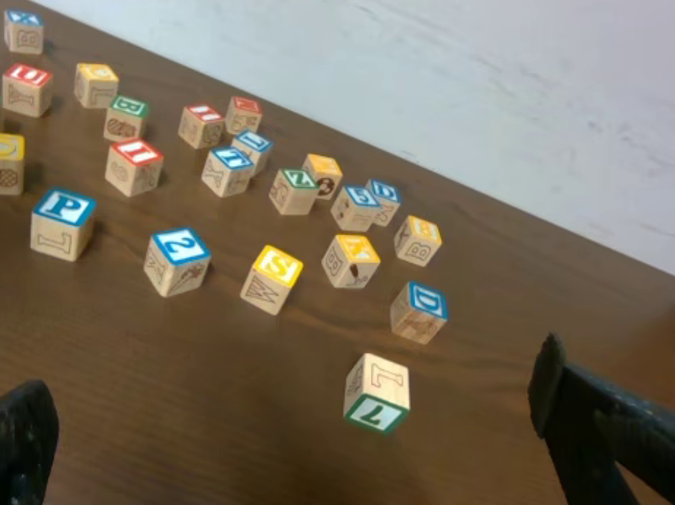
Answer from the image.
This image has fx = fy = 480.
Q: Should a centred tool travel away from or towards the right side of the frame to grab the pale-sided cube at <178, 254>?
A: away from
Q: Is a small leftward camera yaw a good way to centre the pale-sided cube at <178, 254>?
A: yes
